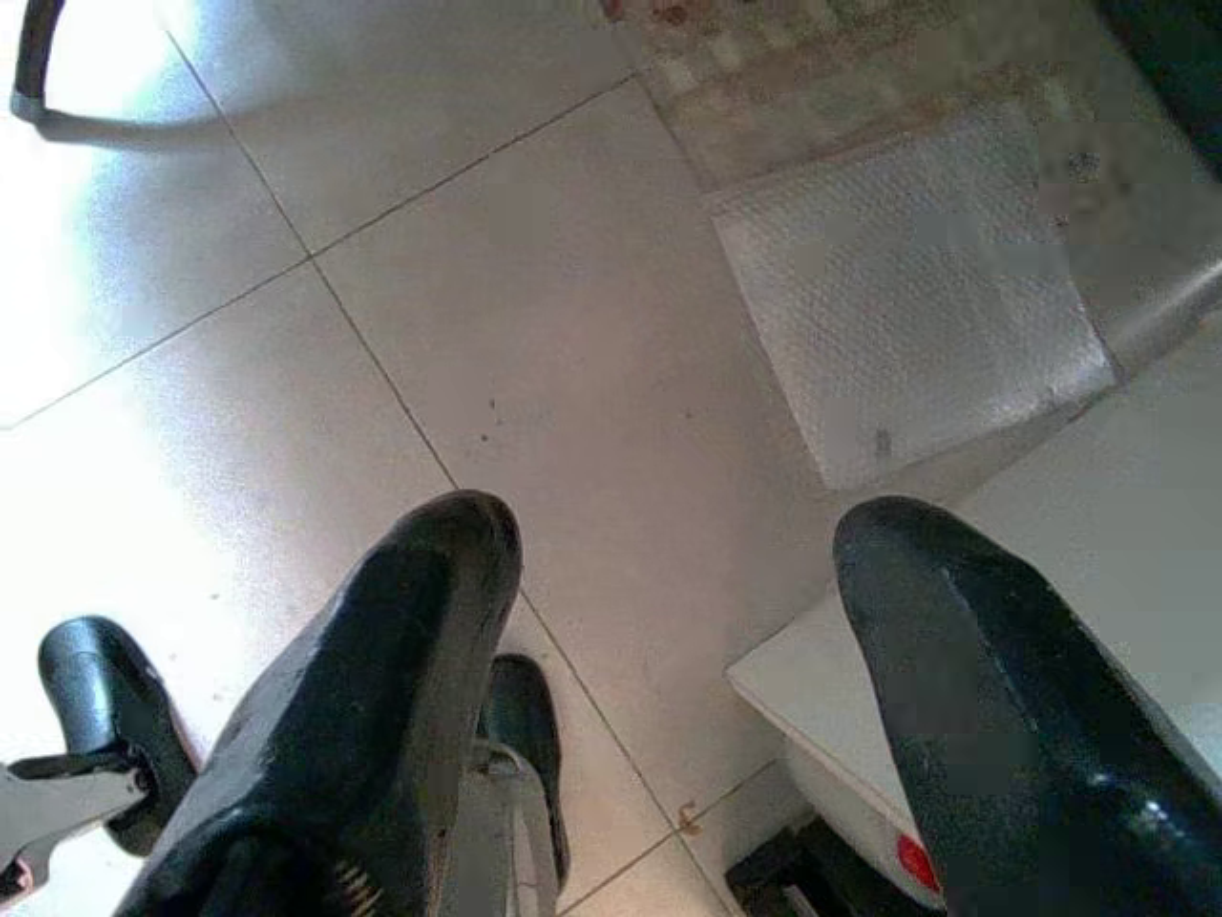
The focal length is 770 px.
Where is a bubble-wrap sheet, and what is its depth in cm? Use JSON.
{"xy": [905, 281], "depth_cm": 69.7}
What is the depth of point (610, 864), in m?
0.643
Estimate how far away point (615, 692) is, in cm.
64.9
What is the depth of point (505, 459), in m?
0.641
